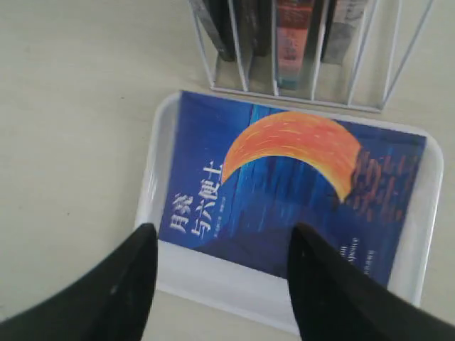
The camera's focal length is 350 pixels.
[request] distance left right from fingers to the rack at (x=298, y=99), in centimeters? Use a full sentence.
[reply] Centering the tool tip on the rack at (x=298, y=99) calls for a sideways translation of 7.1 cm right.
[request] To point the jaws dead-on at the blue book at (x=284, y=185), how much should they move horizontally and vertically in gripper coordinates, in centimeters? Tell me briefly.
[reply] You'd move 5.6 cm right and 6.5 cm down.
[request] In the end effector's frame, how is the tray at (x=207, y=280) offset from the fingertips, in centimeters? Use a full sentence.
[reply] Move the gripper 1.6 cm left, 15.8 cm down and 17.2 cm forward.
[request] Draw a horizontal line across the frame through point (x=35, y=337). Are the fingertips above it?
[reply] Yes.
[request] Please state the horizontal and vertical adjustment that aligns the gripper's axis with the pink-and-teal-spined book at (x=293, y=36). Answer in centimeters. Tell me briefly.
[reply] The gripper should go 4.0 cm right and 6.5 cm up.
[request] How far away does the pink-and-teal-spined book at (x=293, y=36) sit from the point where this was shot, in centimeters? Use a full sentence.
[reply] From the viewpoint of this photo, the pink-and-teal-spined book at (x=293, y=36) is 20.3 cm away.
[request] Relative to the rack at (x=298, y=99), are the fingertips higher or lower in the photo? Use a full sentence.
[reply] The fingertips are lower in the photo.
